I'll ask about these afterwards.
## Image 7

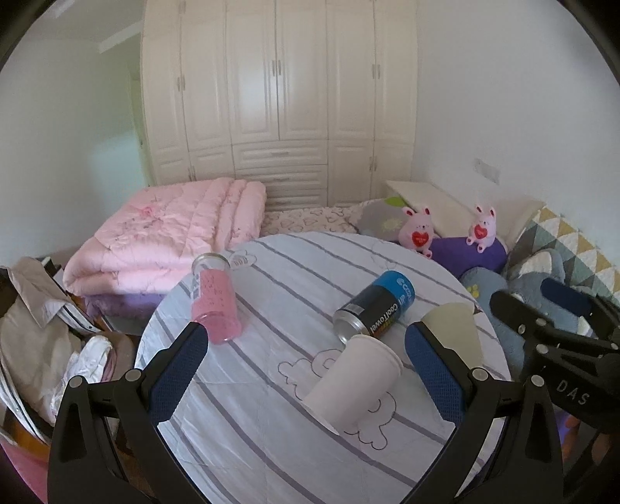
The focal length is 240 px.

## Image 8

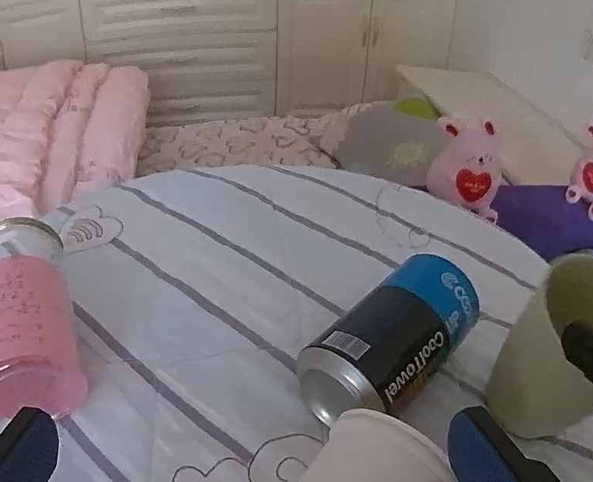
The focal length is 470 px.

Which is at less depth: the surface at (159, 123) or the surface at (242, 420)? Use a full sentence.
Looking at the surface at (159, 123) and the surface at (242, 420), what sits nearer the lens is the surface at (242, 420).

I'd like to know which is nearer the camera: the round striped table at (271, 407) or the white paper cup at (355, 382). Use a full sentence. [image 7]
The round striped table at (271, 407) and the white paper cup at (355, 382) differ in depth, and the closer of them is the white paper cup.

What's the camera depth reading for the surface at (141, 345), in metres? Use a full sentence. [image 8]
The depth of the surface at (141, 345) is 0.293 meters.

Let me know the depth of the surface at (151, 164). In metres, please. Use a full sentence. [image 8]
The distance from the camera to the surface at (151, 164) is 1.335 meters.

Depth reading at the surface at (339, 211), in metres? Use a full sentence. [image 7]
The distance from the camera to the surface at (339, 211) is 1.601 meters.

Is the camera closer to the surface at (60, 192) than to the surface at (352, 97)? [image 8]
Yep

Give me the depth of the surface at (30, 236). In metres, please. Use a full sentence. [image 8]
Relative to the camera, the surface at (30, 236) sits at a depth of 0.289 meters.

